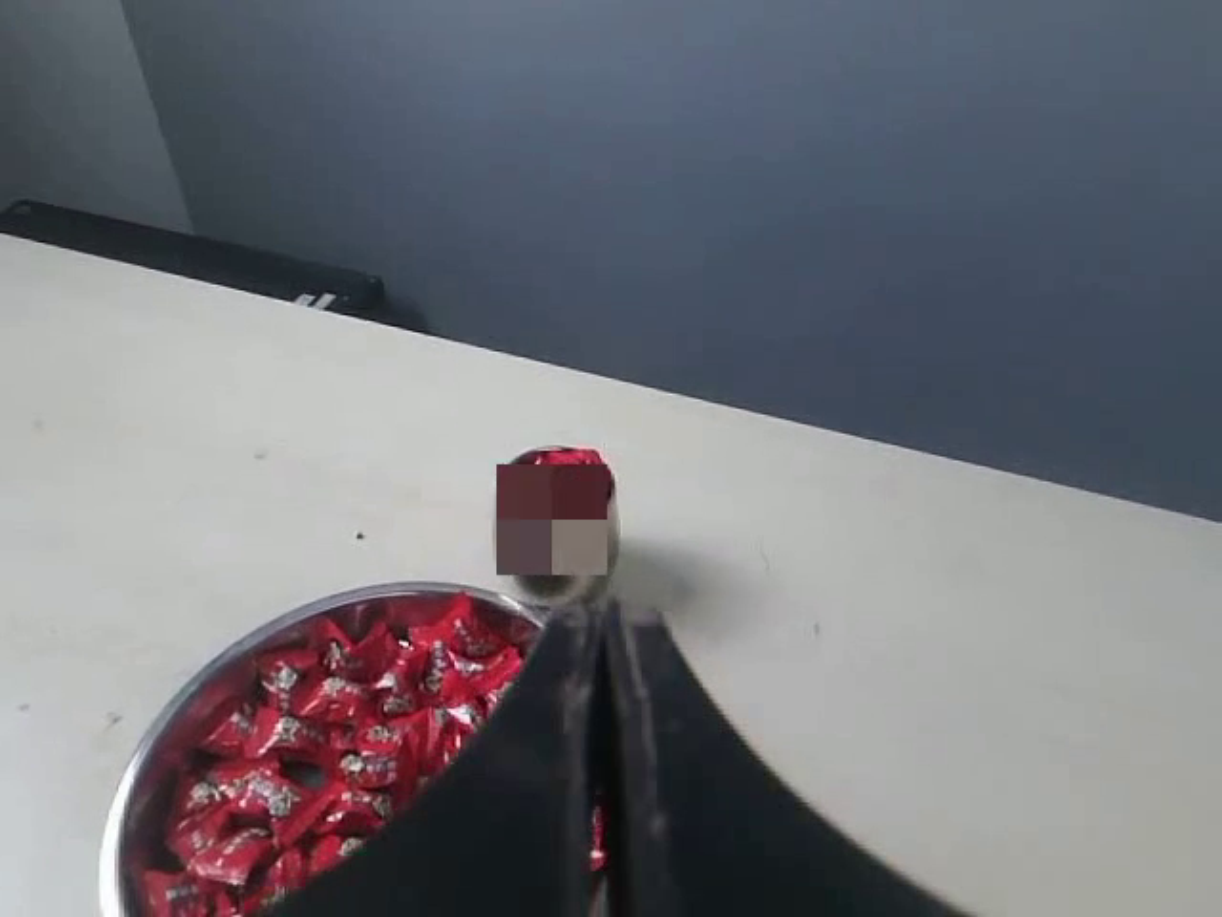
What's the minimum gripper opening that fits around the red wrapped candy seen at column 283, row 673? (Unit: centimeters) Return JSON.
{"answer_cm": 2.5}
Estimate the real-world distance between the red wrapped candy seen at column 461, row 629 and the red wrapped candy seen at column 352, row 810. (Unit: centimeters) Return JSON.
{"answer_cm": 10.4}
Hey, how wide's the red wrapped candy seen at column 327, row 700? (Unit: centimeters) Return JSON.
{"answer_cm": 2.4}
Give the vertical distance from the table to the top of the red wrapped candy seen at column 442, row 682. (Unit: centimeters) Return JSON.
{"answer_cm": 1.7}
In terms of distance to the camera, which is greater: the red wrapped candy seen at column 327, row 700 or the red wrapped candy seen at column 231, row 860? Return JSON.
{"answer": "red wrapped candy seen at column 327, row 700"}
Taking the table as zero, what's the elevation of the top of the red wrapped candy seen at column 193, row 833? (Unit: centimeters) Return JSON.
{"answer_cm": 2.9}
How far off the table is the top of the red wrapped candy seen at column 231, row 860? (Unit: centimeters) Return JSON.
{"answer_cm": 4.2}
